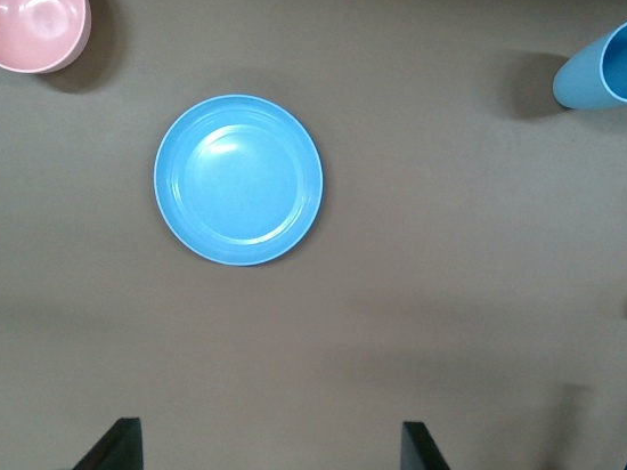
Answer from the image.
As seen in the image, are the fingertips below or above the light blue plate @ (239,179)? below
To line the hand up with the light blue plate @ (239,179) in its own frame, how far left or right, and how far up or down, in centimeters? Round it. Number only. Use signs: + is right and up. [-6, 13]
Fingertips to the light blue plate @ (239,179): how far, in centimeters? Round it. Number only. 42
